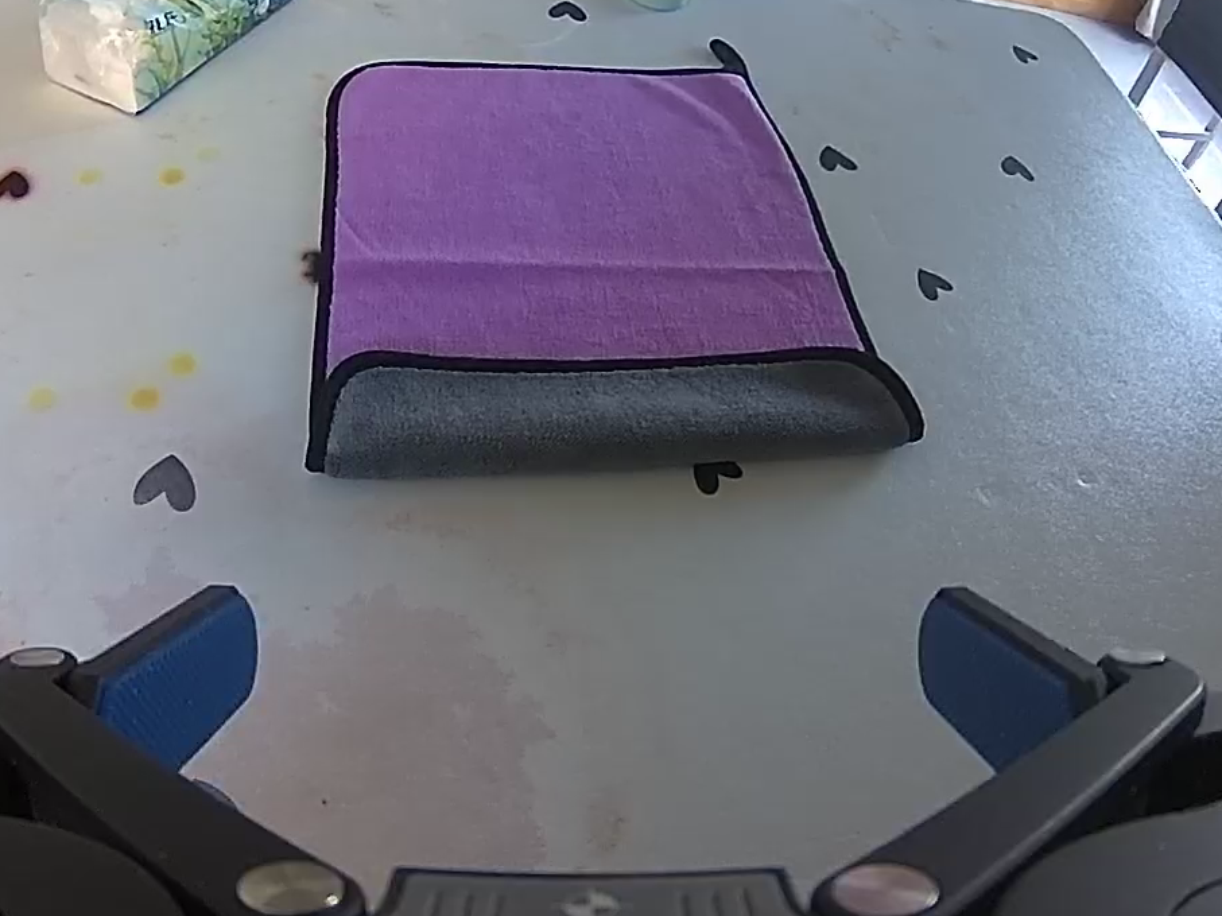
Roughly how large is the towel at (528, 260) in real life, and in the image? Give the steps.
Physical size ≈ 29.3 cm
Endpoints: (318, 252), (845, 273)
Size in the image = √((845 - 318)² + (273 - 252)²) = 527 px
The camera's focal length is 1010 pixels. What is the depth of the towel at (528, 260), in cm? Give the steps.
Depth = focal length · physical size / size in the image = 1010 · 29.3 / 527 = 56.2 cm
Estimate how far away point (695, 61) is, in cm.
68.4
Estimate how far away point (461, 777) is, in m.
0.355
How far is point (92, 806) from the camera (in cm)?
6.9
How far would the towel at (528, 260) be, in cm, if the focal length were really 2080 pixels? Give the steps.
Depth = focal length · physical size / size in the image = 2080 · 29.3 / 527 = 115.6 cm
